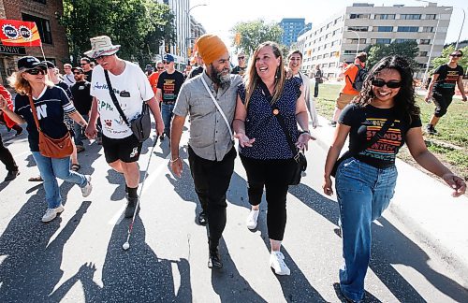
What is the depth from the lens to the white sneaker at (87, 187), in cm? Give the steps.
Edge pixels: (90, 175), (83, 197)
Real span across the line of sight ≈ 32.1 cm
Span in pixels = √((90 − 83)² + (197 − 175)²) = 23 px
Focal length ≈ 270 px
Depth = focal length × real span ÷ span in pixels = 270 × 32.1 ÷ 23 = 376.8 cm
